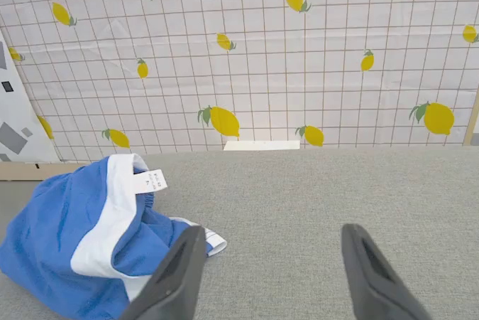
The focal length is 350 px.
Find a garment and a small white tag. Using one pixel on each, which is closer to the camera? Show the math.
Garment: at (88, 242), depth ≈ 24.1 cm
Small white tag: at (148, 180), depth ≈ 28.9 cm
Compare the depths: 24.1 < 28.9
Answer: garment
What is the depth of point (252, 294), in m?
0.278
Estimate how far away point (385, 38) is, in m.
0.829
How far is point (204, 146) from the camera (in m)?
1.055
